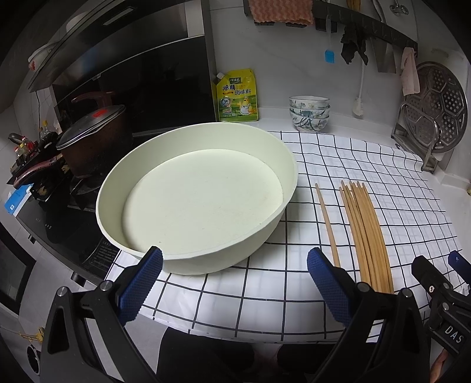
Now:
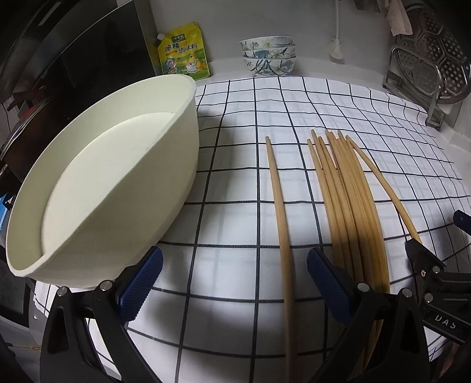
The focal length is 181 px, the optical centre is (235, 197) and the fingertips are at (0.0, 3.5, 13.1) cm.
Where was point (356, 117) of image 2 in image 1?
[368, 170]
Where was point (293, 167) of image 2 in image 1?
[332, 205]
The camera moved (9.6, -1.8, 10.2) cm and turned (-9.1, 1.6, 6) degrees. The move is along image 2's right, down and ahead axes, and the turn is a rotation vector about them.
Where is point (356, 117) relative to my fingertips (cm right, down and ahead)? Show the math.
In image 1: (368, 170)
Lens distortion: too large to triangulate
Estimated depth ~ 22.1 cm
Right of the camera ~ 19.4 cm
Down from the camera ~ -12.9 cm
From the fingertips = (right, down, depth) - fingertips = (19.4, -12.9, 22.1) - (0.0, 3.5, 13.1) = (19.4, -16.4, 9.0) cm
Would closing now pinch that exact spot? no
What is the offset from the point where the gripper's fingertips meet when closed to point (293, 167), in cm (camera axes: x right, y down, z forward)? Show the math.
In image 1: (332, 205)
Lens distortion: too large to triangulate
Estimated depth ~ 16.9 cm
Right of the camera ~ 5.7 cm
Down from the camera ~ -2.9 cm
From the fingertips = (right, down, depth) - fingertips = (5.7, -2.9, 16.9) - (0.0, 3.5, 13.1) = (5.7, -6.4, 3.8) cm
Would closing now pinch that exact spot? no
